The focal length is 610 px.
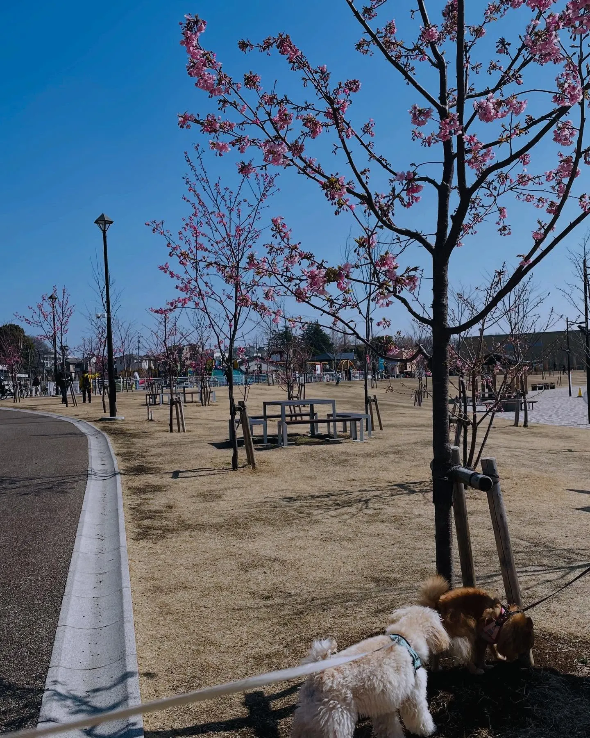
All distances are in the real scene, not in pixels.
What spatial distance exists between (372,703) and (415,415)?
21000 mm

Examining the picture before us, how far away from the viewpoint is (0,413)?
24438 millimetres

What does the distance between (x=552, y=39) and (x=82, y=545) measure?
5.34 metres

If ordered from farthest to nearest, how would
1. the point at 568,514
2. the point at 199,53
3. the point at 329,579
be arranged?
1. the point at 568,514
2. the point at 329,579
3. the point at 199,53

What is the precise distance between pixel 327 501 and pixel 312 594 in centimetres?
319

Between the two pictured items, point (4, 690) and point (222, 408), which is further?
point (222, 408)

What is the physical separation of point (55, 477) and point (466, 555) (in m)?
7.51

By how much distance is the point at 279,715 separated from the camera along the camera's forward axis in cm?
288

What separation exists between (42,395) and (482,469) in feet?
149

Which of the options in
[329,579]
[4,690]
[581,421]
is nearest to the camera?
[4,690]

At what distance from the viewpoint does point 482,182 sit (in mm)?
3539

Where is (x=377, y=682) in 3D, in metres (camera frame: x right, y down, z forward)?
(0.33, 1.24, 2.40)

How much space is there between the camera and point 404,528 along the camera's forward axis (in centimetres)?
633

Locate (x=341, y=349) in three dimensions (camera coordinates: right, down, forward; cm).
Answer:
(525, -217, 6906)

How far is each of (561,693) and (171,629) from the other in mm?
2330

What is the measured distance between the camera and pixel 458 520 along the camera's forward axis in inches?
133

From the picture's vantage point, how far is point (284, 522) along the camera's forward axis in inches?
261

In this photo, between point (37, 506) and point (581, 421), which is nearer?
point (37, 506)

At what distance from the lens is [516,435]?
16062 millimetres

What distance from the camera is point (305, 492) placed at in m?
8.25

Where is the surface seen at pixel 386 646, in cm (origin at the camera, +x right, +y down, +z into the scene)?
(38, 116, 254)

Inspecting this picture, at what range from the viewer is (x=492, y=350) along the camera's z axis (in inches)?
361

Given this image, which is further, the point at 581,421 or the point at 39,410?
the point at 39,410
